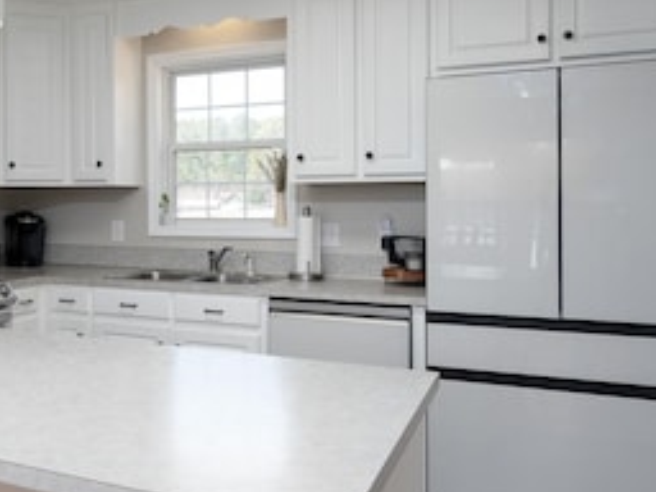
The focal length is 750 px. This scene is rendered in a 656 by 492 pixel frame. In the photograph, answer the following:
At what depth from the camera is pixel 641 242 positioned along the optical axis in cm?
293

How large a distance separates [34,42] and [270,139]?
1386 mm

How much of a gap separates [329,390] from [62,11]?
122 inches

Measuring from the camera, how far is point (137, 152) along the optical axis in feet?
13.5

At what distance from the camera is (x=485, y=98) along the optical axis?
119 inches

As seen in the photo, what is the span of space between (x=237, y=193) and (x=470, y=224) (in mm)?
1501

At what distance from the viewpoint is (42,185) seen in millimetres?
3837

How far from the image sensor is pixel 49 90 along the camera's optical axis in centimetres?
382

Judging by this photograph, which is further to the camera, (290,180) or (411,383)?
(290,180)

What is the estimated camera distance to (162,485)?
3.29ft

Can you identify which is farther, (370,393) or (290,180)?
(290,180)

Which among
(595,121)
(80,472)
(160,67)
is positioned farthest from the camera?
(160,67)

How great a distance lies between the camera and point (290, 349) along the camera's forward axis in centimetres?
326

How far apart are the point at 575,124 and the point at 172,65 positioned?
2.18 m

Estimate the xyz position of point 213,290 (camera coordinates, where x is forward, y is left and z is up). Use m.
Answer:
(3.42, 0.53, -0.20)

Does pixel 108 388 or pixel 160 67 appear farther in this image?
pixel 160 67

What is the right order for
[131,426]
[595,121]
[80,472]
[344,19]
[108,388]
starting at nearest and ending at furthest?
[80,472], [131,426], [108,388], [595,121], [344,19]

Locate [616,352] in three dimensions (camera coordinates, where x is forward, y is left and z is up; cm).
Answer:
(297, -95, -36)

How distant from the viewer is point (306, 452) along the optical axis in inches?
46.7

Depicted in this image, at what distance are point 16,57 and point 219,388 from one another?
9.55 feet

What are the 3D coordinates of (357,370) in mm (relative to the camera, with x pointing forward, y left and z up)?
(1735, -49, -268)

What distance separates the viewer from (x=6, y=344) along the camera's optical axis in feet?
5.86

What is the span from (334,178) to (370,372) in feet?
6.20
